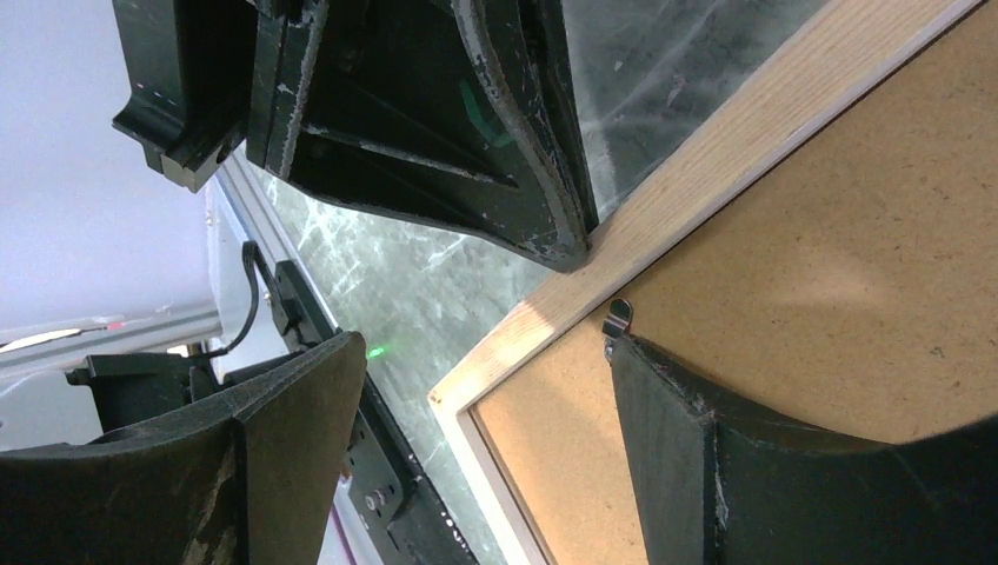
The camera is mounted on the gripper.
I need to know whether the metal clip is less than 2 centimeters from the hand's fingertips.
no

